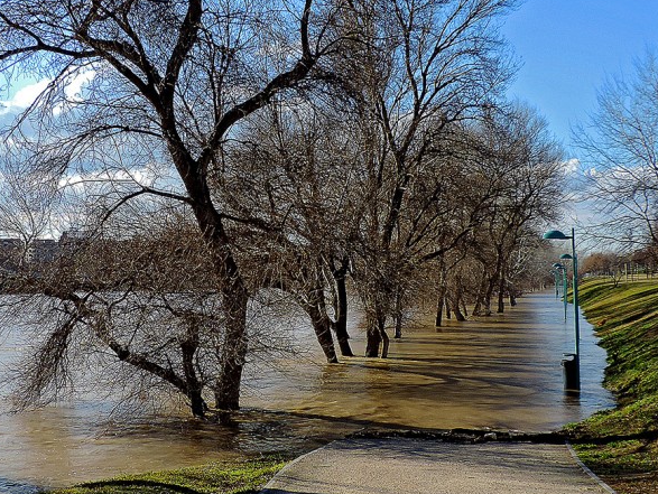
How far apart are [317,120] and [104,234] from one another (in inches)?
200

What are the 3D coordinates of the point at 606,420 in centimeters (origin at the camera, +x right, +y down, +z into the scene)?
(480, 300, 1424)

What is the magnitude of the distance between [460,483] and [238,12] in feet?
29.7

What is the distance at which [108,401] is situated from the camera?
59.6ft

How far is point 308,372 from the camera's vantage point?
22437mm

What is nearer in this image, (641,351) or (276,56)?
(276,56)

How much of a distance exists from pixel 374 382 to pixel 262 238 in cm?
831

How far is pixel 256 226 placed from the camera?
15062 mm

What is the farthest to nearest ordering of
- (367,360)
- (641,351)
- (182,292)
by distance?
1. (367,360)
2. (641,351)
3. (182,292)

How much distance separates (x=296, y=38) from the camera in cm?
1617

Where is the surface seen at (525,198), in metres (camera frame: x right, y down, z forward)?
(9.39, -2.37, 38.42)

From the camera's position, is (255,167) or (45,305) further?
(255,167)

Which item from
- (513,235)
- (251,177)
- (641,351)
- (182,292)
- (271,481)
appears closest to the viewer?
(271,481)

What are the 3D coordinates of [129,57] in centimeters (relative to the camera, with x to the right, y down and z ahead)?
(-345, -328, 1300)

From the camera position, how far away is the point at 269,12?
15788mm

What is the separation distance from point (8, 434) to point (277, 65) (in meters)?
9.25

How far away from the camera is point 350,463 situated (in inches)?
411

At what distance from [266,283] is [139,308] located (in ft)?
8.85

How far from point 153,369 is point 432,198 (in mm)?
13560

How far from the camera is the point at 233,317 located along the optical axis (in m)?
12.9

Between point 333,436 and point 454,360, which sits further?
point 454,360

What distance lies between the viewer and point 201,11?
44.7 ft

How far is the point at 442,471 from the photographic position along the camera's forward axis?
33.0 ft
